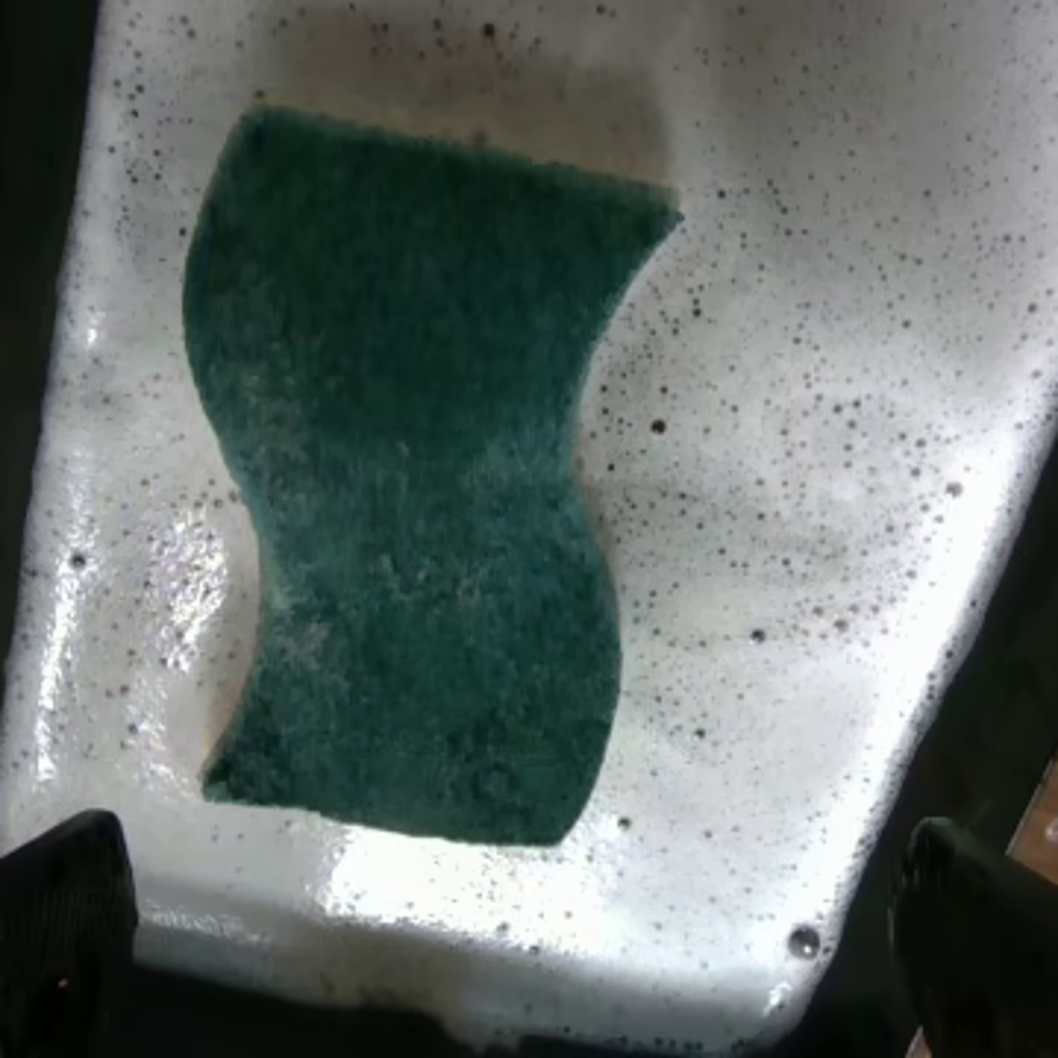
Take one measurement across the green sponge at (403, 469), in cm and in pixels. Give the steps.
True span ≈ 12.3 cm
Endpoints: (359, 822), (445, 143)
Span in pixels = √((445 − 359)² + (822 − 143)²) = 684 px
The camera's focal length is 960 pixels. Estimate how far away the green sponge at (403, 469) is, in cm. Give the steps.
Depth = focal length × true span / span in pixels = 960 × 12.3 / 684 = 17.3 cm
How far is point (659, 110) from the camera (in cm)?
15.6
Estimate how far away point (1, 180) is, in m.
0.16
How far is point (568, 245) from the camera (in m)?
0.16
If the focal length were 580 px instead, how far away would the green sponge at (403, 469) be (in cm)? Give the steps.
Depth = focal length × true span / span in pixels = 580 × 12.3 / 684 = 10.4 cm
